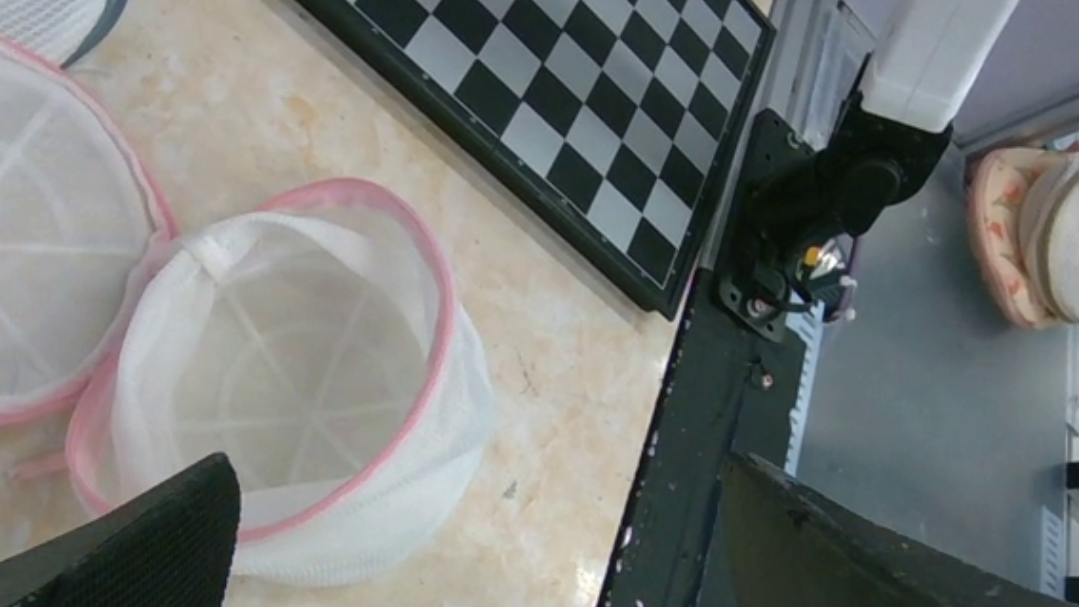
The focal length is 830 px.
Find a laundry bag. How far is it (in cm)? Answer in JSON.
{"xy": [288, 389], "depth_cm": 39.0}
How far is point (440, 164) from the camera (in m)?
0.47
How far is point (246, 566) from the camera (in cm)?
29.6
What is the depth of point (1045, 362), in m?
0.85
